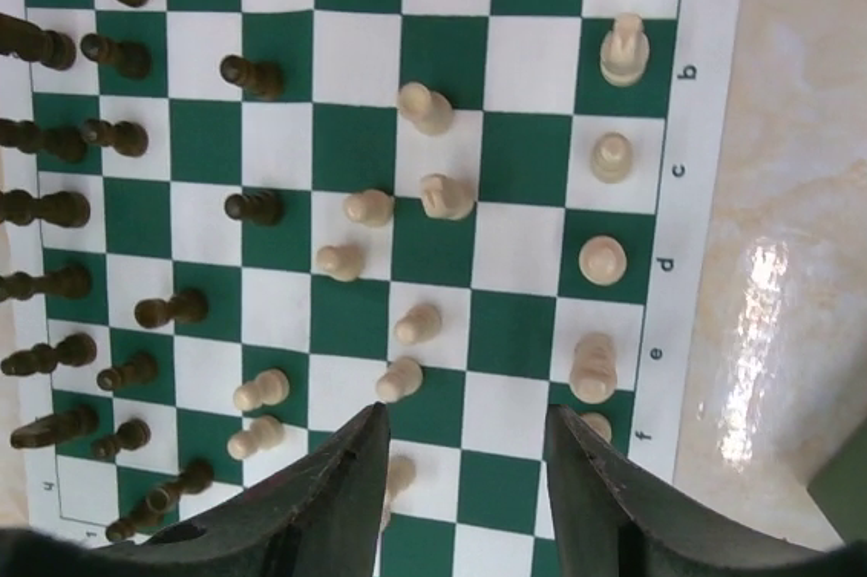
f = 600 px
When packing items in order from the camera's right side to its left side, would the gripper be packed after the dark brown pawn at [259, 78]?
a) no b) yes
a

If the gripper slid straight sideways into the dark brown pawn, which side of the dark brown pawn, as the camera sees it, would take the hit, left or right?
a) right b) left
a

